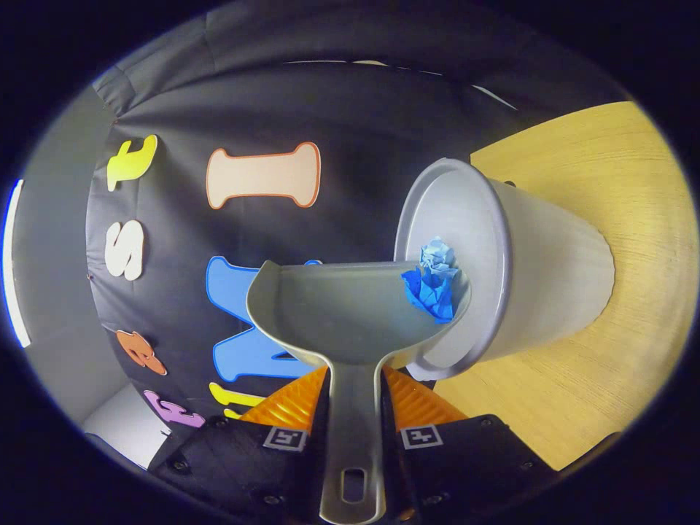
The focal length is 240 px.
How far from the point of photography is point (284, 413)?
0.082 m

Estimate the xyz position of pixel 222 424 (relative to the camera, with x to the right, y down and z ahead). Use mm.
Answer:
(-48, 67, 60)

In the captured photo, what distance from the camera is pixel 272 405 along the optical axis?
0.088m

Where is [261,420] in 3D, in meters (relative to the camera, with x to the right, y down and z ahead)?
(-0.037, 0.074, 0.074)

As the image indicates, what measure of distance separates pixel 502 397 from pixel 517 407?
2.05 inches

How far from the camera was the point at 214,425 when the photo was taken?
0.058 metres

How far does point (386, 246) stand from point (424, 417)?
427mm

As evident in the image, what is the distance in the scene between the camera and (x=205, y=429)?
0.178 feet

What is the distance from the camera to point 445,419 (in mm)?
74

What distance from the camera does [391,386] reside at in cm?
10.8

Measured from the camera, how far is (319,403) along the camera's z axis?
0.093 m

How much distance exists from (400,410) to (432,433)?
0.027 meters

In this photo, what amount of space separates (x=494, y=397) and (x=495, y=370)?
0.070m

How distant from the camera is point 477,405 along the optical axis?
39.2 cm

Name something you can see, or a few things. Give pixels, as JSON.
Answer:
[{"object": "crumpled blue trash", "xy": [432, 286]}]
